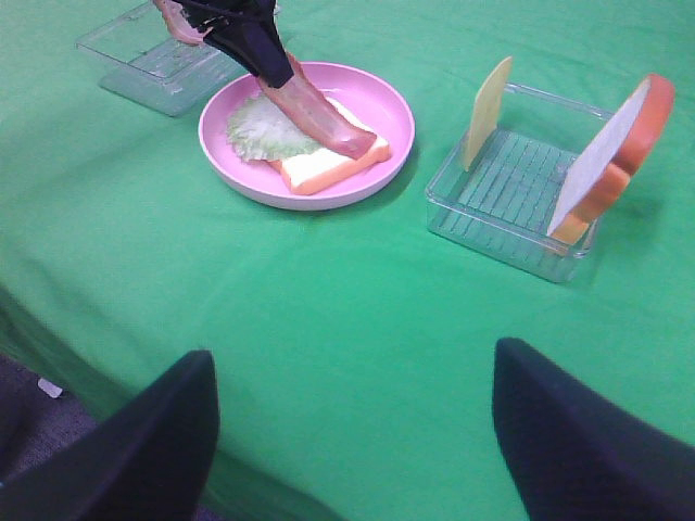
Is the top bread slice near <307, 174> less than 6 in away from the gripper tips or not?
No.

